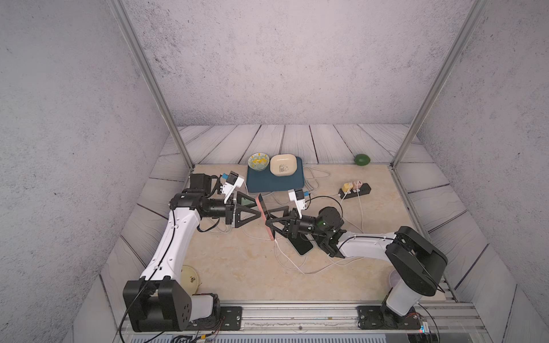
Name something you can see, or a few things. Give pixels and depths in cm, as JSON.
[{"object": "pink phone charging cable", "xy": [336, 265], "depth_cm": 86.5}, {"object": "white charging cable", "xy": [301, 261], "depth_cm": 87.9}, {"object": "middle black phone", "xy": [300, 242], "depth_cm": 90.6}, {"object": "patterned small bowl", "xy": [257, 161], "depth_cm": 121.0}, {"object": "cream square dish", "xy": [280, 165], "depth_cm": 119.3}, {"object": "black power strip", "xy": [365, 188], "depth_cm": 109.0}]
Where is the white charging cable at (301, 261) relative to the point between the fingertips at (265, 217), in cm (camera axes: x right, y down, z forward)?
13.3, 21.1, 19.1
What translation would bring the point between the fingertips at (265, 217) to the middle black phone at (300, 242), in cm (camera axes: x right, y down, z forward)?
13.0, 14.1, 21.8
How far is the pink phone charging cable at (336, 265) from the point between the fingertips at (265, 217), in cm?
39.4
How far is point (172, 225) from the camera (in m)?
0.498
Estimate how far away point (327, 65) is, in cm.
87.2
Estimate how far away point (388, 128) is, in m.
1.093
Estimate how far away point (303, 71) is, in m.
0.893
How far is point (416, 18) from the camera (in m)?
0.754
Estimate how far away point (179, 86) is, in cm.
92.9
